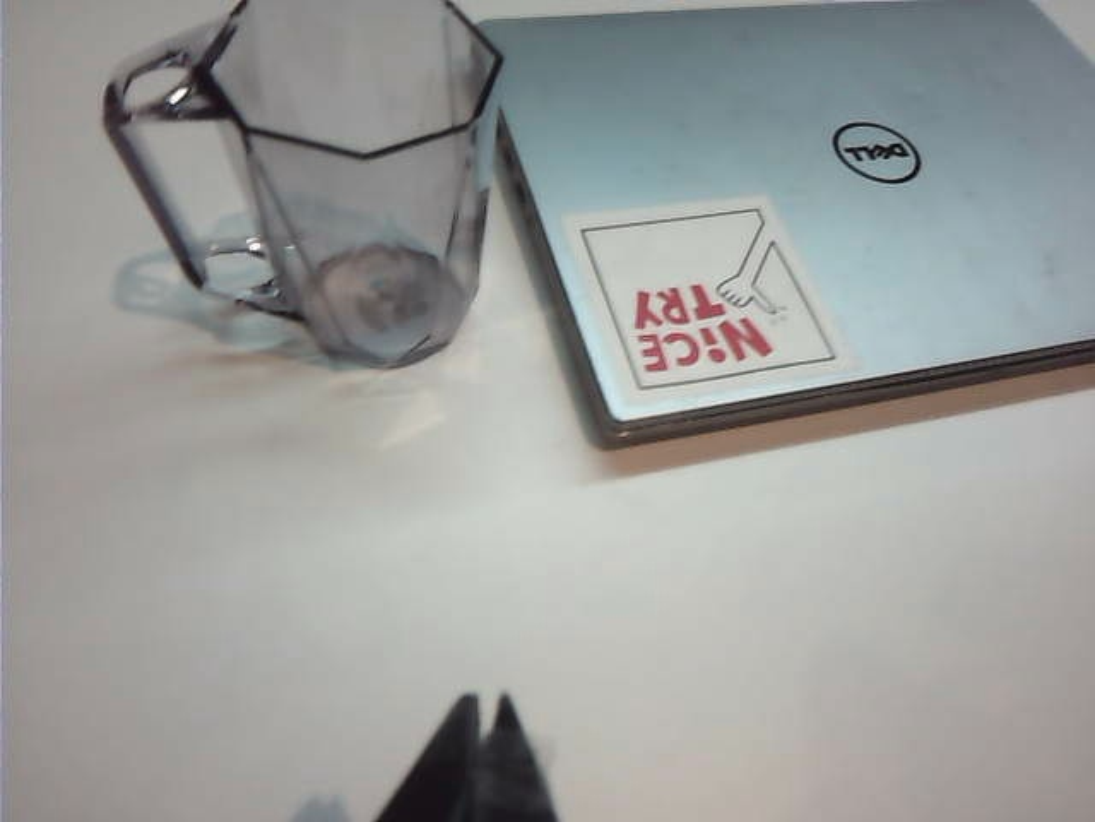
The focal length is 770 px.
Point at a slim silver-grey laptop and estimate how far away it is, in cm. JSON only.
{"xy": [796, 209], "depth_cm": 32.4}
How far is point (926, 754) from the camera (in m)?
0.232
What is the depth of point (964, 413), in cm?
30.3
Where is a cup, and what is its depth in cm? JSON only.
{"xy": [348, 103], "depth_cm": 25.5}
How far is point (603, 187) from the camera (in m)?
0.318
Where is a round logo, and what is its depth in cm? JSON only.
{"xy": [873, 149], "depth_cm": 35.2}
